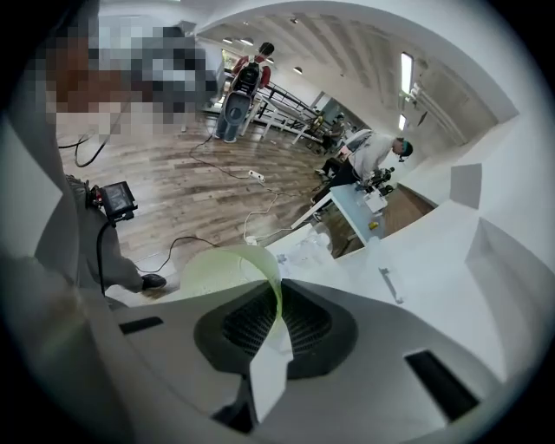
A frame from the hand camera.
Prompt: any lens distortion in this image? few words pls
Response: Yes, strong fisheye distortion

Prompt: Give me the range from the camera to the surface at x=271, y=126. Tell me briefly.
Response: From the viewpoint of this photo, the surface at x=271, y=126 is 340 centimeters away.

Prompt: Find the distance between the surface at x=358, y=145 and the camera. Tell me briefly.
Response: The z-distance from the camera to the surface at x=358, y=145 is 141 centimeters.

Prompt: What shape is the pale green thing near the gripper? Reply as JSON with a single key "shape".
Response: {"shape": "curved strip"}

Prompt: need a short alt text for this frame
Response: Fisheye view of people in a workshop

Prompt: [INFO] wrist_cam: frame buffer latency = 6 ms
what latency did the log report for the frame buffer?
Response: The log reported a frame buffer latency of 6 ms.

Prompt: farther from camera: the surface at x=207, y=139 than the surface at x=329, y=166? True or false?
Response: false

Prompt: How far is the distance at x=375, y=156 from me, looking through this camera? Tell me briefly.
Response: The distance at x=375, y=156 sits 128 centimeters from the camera.

